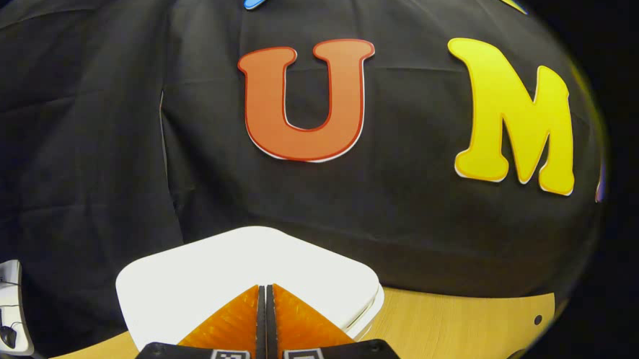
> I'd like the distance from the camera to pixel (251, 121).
480mm.
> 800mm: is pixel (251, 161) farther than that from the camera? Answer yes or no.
No.
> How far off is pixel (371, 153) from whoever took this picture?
425mm.
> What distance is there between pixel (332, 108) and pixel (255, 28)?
312mm.
